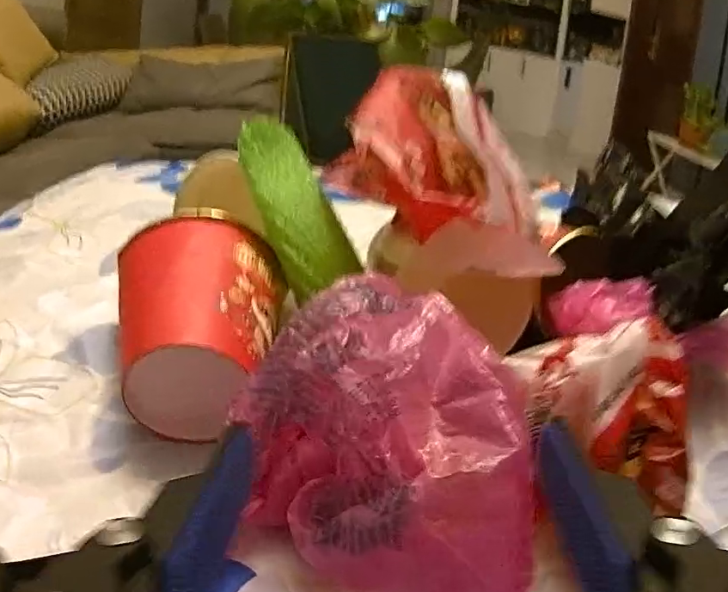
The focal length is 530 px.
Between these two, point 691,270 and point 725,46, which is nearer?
point 691,270

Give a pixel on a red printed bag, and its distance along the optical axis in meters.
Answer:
(447, 161), 0.217 meters

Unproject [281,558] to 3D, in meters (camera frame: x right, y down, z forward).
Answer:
(-0.027, 0.082, 0.149)

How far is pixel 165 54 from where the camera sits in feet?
6.604

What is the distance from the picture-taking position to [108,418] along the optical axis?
0.616ft

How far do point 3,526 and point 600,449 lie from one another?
192mm

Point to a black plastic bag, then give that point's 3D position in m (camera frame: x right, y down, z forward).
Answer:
(705, 251), at (0.157, -0.021, 0.205)

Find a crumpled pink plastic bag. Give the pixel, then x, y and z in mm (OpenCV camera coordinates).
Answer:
(404, 440), at (9, 33, 117)

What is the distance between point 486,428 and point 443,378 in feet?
0.056

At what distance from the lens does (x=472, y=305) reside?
231mm

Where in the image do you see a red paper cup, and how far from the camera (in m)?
[193,324], 0.171 m

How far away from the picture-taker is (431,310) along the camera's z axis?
0.142 m

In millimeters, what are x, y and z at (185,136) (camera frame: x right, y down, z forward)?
(-571, -503, 1545)

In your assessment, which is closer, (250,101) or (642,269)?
(642,269)

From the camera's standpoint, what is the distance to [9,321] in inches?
8.67

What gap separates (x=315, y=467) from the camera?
0.133 metres

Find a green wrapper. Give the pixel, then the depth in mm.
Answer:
(296, 221), 232 mm

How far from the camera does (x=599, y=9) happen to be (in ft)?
11.871

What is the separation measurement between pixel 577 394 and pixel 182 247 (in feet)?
0.522

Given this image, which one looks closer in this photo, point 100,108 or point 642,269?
point 642,269

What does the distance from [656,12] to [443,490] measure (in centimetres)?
440.4

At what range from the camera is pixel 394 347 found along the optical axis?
131 millimetres
